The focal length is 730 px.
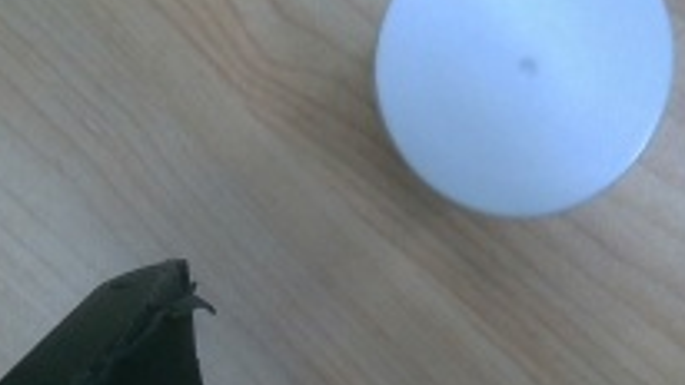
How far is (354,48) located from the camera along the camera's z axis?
14.9 cm

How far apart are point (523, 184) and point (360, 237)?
0.06 metres

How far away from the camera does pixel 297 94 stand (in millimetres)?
151

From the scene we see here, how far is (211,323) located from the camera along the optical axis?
0.16 m

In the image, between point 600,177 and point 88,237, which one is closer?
point 600,177

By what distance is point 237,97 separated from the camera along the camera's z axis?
0.15 meters

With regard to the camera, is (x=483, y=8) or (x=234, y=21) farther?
(x=234, y=21)

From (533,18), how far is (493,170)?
0.80 inches

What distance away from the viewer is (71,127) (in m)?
0.15

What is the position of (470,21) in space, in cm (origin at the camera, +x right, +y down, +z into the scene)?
(1.7, -2.2, 9.5)

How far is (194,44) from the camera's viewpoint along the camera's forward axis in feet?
0.49

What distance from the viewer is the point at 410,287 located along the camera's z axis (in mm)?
154

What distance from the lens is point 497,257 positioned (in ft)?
0.50

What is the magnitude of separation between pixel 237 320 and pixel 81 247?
3.6cm

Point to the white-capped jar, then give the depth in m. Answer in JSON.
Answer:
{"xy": [527, 61], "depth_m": 0.096}

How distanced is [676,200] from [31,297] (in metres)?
0.14

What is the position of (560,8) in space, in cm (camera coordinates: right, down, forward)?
(2.8, -2.4, 9.4)
